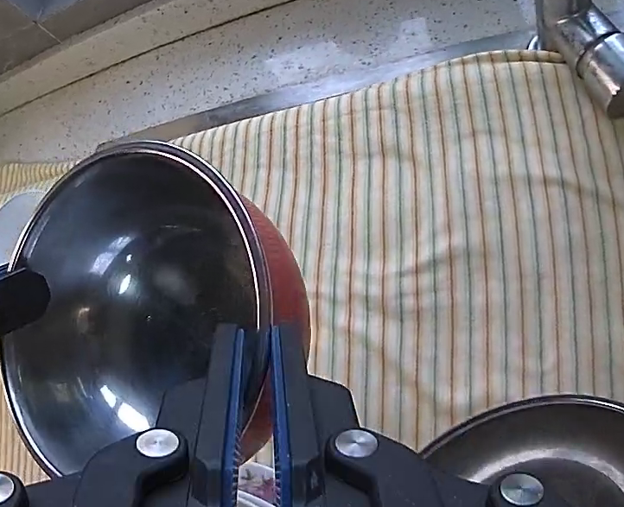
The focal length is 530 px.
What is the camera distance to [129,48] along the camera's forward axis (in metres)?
0.477

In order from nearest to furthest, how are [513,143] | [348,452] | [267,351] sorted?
[348,452] → [267,351] → [513,143]

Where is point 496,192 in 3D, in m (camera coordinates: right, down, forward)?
(0.103, -0.032, 0.285)

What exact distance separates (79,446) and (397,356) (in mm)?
171

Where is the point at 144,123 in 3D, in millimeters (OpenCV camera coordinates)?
(-150, -116, 454)

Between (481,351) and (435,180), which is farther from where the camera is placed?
(435,180)

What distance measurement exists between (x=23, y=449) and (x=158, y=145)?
1.088 ft

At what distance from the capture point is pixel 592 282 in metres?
0.251

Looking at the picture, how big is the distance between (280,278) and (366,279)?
0.172 meters

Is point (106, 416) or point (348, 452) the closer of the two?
point (348, 452)

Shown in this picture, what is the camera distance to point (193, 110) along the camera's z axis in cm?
43.6

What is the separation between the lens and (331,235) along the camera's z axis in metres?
0.315

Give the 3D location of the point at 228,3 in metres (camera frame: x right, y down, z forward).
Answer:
(-0.070, -0.219, 0.427)

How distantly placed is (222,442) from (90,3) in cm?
47.4

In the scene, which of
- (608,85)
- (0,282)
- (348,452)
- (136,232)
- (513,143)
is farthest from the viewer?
(513,143)

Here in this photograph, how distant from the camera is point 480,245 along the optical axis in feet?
0.917

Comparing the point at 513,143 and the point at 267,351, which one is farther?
the point at 513,143

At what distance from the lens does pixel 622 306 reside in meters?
0.243

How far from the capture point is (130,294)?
0.184 m

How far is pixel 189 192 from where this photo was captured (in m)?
0.166

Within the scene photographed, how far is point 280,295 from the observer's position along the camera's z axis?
128 millimetres

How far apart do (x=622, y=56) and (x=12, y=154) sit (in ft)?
1.915

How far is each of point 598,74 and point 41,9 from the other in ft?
1.620
